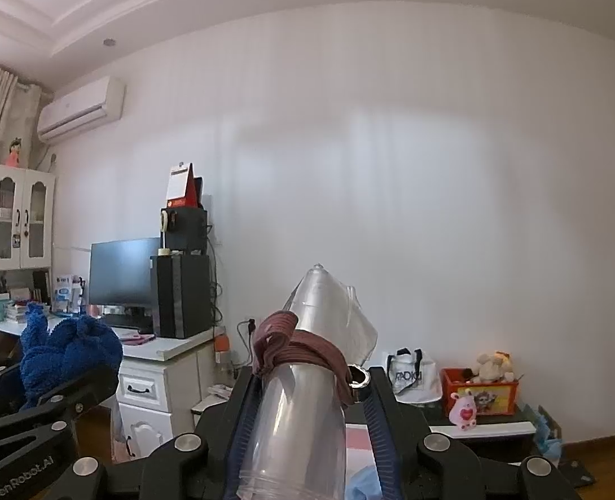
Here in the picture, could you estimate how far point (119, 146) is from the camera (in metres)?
2.08

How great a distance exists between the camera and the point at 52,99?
233.9 centimetres

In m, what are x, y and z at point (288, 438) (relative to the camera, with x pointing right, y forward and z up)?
(-0.006, 0.087, -0.052)

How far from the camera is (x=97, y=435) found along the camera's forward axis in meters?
1.71

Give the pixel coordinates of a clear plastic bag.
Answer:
[302,434]

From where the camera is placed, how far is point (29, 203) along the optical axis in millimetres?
2002

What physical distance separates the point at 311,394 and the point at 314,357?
0.01m

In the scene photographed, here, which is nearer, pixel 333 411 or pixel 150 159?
pixel 333 411

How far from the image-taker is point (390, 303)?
1.66 metres

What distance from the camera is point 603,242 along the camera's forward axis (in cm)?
140.5

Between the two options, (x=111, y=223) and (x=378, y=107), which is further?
(x=111, y=223)

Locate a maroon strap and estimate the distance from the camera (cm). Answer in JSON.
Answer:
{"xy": [297, 349], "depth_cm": 10.7}

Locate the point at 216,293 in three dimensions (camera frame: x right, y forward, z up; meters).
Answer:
(-0.500, 1.855, -0.233)

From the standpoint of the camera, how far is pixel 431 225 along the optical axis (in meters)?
1.63

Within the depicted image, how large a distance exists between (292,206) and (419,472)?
1739 mm

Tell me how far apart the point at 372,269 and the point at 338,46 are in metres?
1.29

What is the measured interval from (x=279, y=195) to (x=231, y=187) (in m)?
0.29

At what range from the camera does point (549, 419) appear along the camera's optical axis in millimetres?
1287

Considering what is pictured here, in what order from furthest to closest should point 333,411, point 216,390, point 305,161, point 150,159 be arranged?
point 150,159, point 305,161, point 216,390, point 333,411
